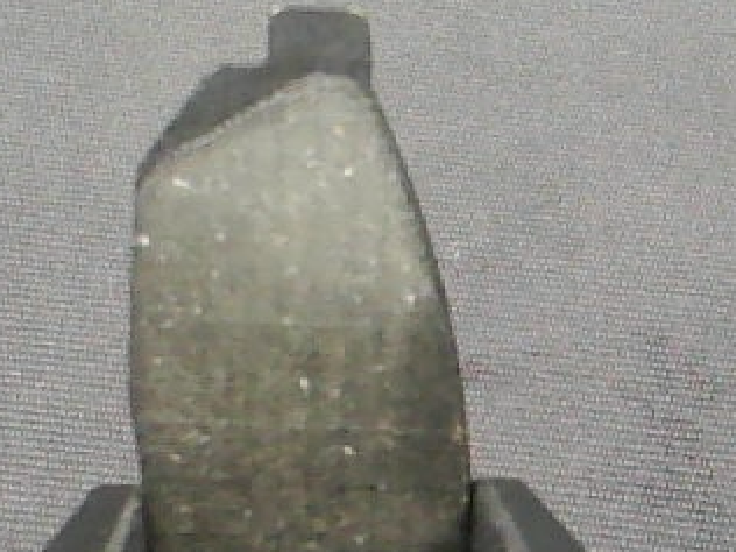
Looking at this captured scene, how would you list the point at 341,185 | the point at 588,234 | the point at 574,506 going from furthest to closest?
the point at 588,234, the point at 574,506, the point at 341,185

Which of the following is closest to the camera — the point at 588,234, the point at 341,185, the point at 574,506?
the point at 341,185

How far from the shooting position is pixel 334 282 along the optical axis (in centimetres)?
11.6

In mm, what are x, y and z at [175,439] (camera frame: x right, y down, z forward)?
(-20, 17, 117)

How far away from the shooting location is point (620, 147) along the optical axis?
365mm

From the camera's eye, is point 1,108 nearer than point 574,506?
No

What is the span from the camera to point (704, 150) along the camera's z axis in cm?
36.6

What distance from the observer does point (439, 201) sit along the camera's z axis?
0.35 metres

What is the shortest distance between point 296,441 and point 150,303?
2.1cm

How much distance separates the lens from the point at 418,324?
11.8cm

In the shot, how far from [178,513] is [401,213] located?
0.126ft

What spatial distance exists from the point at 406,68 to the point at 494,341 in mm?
100

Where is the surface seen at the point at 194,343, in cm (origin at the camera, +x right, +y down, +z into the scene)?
(-1.8, 0.7, 11.6)

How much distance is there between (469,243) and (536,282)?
23 millimetres

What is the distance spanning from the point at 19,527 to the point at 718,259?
21.2 cm

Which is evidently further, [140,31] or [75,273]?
[140,31]

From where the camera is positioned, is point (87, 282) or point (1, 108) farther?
point (1, 108)

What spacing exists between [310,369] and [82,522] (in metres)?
0.03

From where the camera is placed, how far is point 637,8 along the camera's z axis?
39.3 cm

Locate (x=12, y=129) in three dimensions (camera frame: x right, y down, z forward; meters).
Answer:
(-0.111, -0.046, 0.355)

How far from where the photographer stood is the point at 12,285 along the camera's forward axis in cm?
32.9

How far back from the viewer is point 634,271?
0.34 meters

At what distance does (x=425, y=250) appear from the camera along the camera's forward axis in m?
0.12
